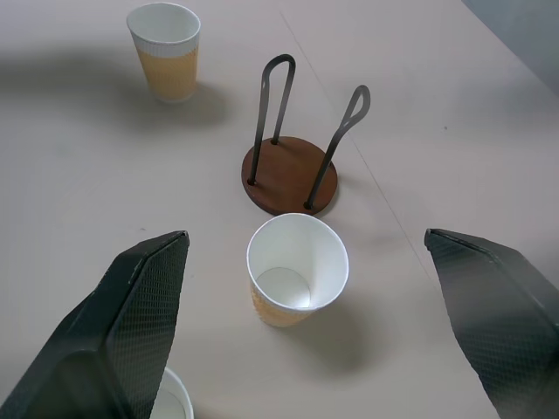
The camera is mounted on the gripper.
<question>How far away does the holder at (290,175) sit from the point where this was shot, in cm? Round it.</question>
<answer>37 cm</answer>
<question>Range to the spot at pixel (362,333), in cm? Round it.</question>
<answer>31 cm</answer>
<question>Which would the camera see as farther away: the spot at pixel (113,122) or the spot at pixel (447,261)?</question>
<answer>the spot at pixel (113,122)</answer>
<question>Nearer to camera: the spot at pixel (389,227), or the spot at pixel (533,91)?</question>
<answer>the spot at pixel (389,227)</answer>
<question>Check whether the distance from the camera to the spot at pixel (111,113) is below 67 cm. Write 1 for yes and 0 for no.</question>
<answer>1</answer>
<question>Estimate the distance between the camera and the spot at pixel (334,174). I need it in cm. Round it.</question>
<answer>39 cm</answer>
